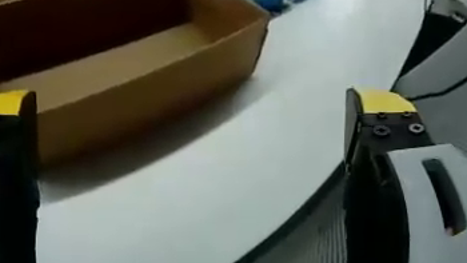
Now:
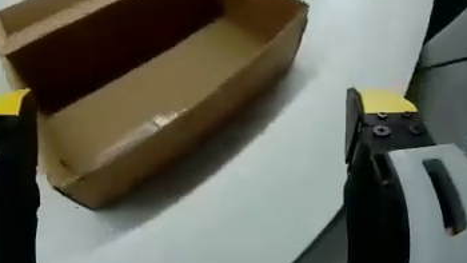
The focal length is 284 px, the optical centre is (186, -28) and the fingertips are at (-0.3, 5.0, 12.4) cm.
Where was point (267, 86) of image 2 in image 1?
[219, 90]
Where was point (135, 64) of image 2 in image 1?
[97, 50]
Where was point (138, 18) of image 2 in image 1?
[103, 4]
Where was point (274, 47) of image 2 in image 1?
[225, 47]
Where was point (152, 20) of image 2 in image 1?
[117, 10]
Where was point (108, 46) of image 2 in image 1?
[71, 26]
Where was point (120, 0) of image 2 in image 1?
out of view
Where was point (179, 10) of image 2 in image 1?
[146, 6]
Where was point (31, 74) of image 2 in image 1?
out of view
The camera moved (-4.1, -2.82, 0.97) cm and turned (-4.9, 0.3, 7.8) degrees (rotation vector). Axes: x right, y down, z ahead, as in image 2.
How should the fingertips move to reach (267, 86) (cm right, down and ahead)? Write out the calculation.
In image 1: (219, 90)
Lens distortion: too large to triangulate
Estimated depth ≈ 29.0 cm
Right of the camera ≈ 9.1 cm
Down from the camera ≈ 12.7 cm
Offset = (right, down, depth) - fingertips = (9.1, 12.7, 29.0) - (-0.3, 5.0, 12.4) = (9.4, 7.7, 16.6) cm
Would closing now pinch that exact spot? no
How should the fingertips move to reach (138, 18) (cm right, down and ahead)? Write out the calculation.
In image 1: (103, 4)
Lens distortion: small
Corrected for the turn = (103, 4) rotated by (4.9, -0.3, -7.8) degrees = (105, -9)
Disparity in x = 105 - 138 = -33 px
Pixels from centre = 105 - 186 = -81 px
Depth = (focal length × move right - pixels from centre × move ahead) / disparity = (284 × (-4.1) - (-81) × 0.97) / (-33) = (-1164.4 - (-78.57)) / (-33) = -1085.83 / (-33) = 32.9 cm
Right of the camera ≈ -5.7 cm
Down from the camera ≈ 5.4 cm
Offset = (right, down, depth) - fingertips = (-5.7, 5.4, 32.9) - (-0.3, 5.0, 12.4) = (-5.4, 0.4, 20.5) cm
Would closing now pinch that exact spot? no
